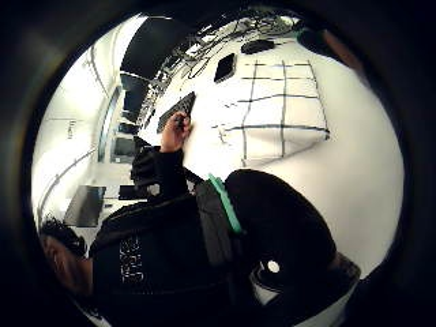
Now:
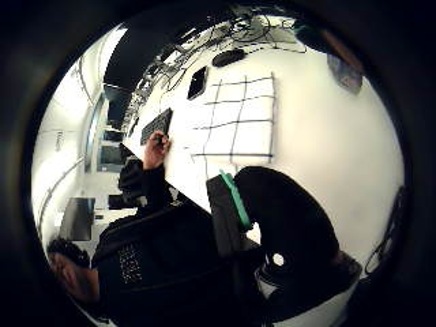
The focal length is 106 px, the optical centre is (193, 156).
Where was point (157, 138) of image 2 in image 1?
[178, 119]
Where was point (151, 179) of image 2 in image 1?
[169, 167]
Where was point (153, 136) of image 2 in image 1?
[174, 117]
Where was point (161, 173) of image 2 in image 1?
[178, 160]
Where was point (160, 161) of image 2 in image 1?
[179, 145]
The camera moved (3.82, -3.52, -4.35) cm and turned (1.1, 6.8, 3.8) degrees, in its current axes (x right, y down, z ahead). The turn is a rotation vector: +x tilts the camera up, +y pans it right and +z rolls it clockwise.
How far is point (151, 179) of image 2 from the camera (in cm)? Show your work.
Same point in image 1: (169, 167)
Lens distortion: small
With the camera's turn undone = (169, 167) rotated by (-1.1, -6.8, -3.8) degrees = (156, 172)
Parallax in y = 172 − 179 = -7 px, too small to triangulate
Depth by eye ≈ 36.2 cm
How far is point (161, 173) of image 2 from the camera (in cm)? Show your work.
Same point in image 1: (178, 160)
Lens distortion: small
With the camera's turn undone = (178, 160) rotated by (-1.1, -6.8, -3.8) degrees = (165, 164)
Parallax in y = 164 − 173 = -9 px, too small to triangulate
Depth by eye ≈ 36.8 cm
